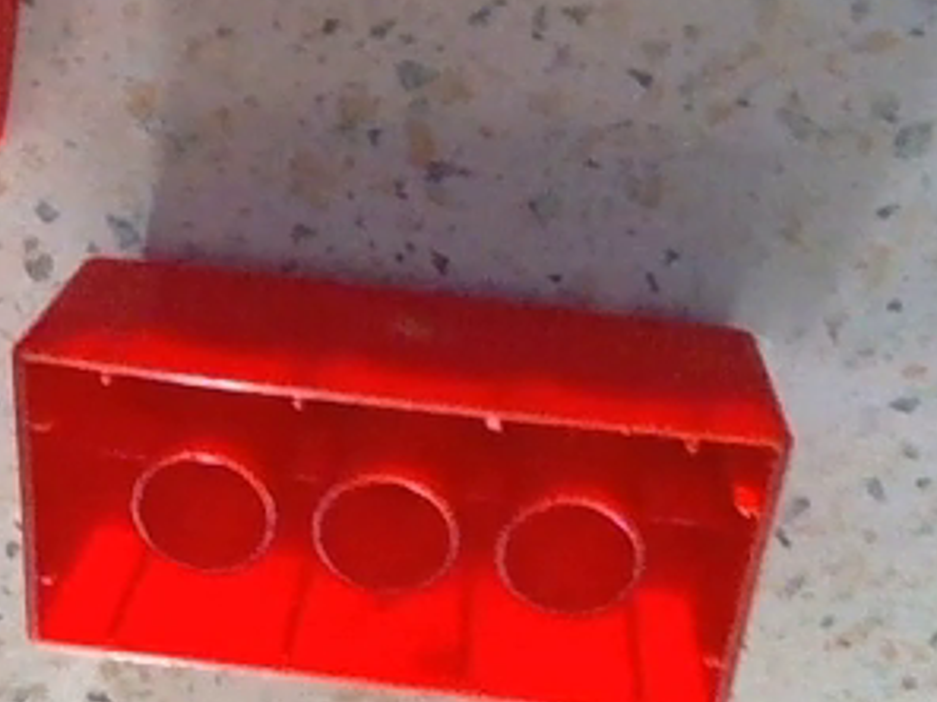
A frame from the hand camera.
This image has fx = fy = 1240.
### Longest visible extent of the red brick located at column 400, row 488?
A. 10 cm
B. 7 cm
B

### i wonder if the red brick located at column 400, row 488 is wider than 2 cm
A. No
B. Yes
B

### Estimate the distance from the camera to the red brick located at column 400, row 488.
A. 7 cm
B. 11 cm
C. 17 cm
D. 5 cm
B

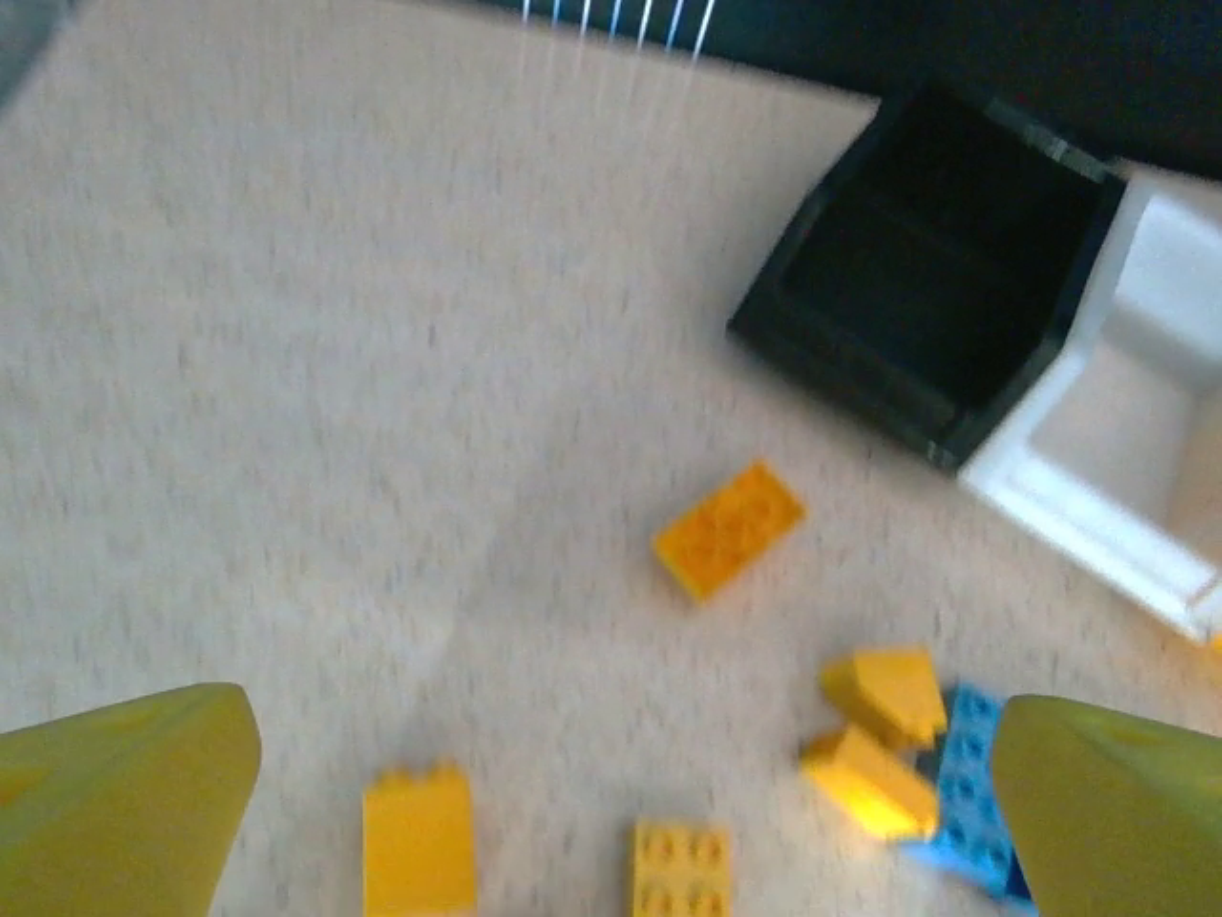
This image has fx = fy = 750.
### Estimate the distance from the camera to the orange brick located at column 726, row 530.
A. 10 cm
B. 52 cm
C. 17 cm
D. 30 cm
D

